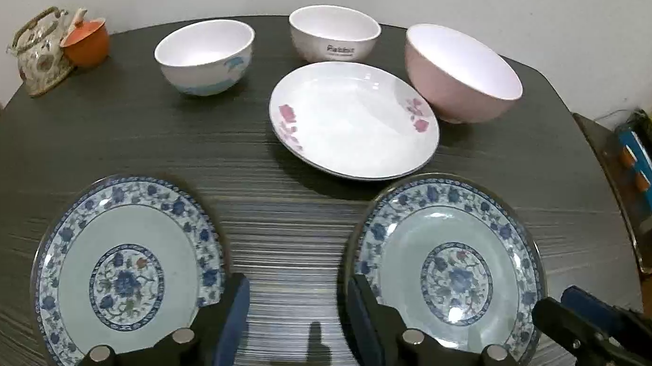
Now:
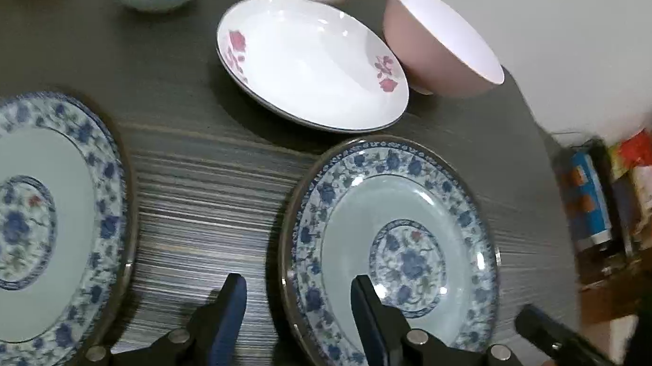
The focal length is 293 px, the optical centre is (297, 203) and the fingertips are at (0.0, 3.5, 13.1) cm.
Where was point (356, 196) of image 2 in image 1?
[405, 230]
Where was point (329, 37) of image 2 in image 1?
[363, 92]
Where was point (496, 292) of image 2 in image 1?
[542, 293]
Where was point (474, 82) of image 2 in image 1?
[494, 105]
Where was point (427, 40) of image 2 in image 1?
[445, 79]
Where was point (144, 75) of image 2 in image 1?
[215, 154]
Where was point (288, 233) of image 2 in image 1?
[350, 267]
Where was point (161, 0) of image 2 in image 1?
[214, 86]
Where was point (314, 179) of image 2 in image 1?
[366, 222]
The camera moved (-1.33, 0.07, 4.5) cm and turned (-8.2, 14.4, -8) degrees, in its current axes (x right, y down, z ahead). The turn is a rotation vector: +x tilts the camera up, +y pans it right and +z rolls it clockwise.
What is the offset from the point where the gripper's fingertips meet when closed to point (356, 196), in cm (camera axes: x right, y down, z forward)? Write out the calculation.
Same point in image 1: (405, 230)
Lens distortion: too large to triangulate
Depth: about 19.1 cm
Right of the camera = (x - centre x) * depth / focal length = (356 - 297) * 19.1 / 293 = 3.8 cm
Down from the camera = (y - centre y) * depth / focal length = (196 - 203) * 19.1 / 293 = -0.5 cm
From the fingertips = (right, down, depth) - fingertips = (3.8, -0.5, 19.1) - (0.0, 3.5, 13.1) = (3.8, -4.0, 6.0) cm
Between the fingers? no
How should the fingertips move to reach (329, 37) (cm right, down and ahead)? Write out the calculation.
Same point in image 1: (363, 92)
Lens distortion: too large to triangulate
Depth: about 25.3 cm
Right of the camera: about 3.2 cm
Down from the camera: about -16.3 cm
From the fingertips = (right, down, depth) - fingertips = (3.2, -16.3, 25.3) - (0.0, 3.5, 13.1) = (3.2, -19.8, 12.2) cm
Between the fingers? no
